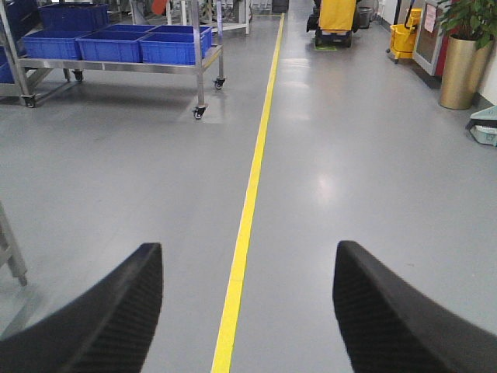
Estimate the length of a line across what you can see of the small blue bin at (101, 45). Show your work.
True span: about 46.6 cm
Edges: (79, 44), (139, 47)
Span in the image = sqrt((139 - 79)^2 + (47 - 44)^2) = 60 px
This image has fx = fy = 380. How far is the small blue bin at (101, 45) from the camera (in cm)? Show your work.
Distance from the camera = focal length * true span / span in the image = 380 * 46.6 / 60 = 295.1 cm
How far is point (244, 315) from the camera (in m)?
1.371
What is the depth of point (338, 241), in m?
1.730
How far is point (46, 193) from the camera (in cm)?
205.1
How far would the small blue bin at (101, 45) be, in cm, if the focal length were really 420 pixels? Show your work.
Distance from the camera = focal length * true span / span in the image = 420 * 46.6 / 60 = 326.2 cm
